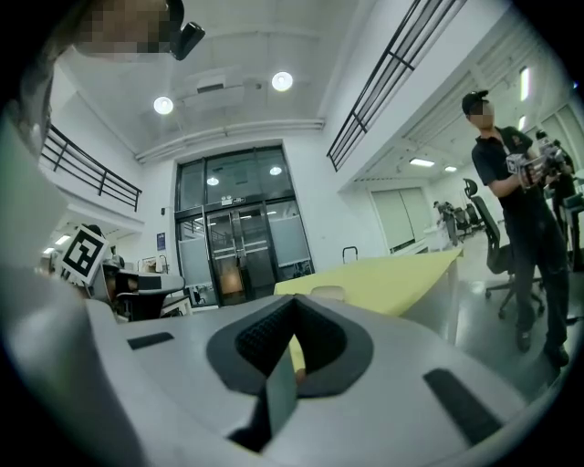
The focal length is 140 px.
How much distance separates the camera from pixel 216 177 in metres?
3.77

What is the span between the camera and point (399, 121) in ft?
4.74

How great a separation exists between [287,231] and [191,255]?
9.169 feet

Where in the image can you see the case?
(328, 293)

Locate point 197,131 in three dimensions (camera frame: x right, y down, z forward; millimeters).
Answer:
(-2907, -2923, 3123)

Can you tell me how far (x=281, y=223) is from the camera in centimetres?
372.7

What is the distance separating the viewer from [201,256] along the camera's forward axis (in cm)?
328.1

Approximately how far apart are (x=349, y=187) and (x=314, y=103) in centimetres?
276.7

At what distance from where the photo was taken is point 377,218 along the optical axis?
372.8 cm

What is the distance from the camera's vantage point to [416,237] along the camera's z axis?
12.982 feet

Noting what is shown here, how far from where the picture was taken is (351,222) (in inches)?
142.85

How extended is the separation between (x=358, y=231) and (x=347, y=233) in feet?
1.17

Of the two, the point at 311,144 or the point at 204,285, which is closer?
the point at 204,285

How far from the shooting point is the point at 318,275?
116.7cm

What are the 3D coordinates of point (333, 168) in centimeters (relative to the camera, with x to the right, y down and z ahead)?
(119.8, -184.3, 391.1)

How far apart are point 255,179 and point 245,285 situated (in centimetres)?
298.6
